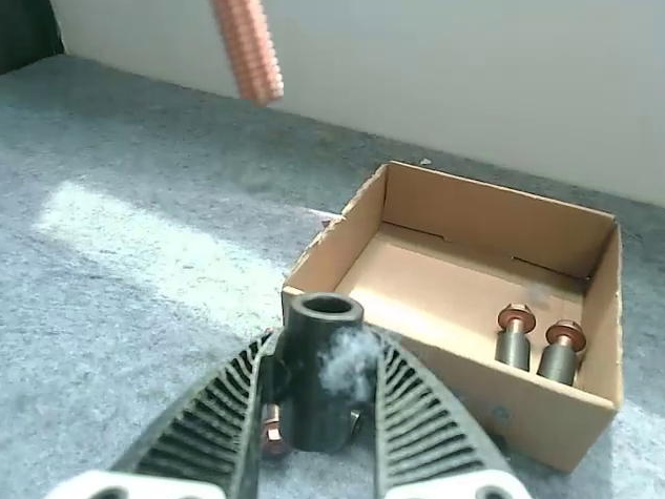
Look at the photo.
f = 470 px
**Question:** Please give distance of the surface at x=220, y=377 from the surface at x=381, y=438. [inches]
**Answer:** That's roughly 1.4 inches.

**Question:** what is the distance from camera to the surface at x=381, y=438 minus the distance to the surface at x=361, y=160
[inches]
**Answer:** Something like -14.5 inches.

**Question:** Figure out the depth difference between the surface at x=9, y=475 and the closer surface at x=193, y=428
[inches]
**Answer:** About 4.8 inches further away.

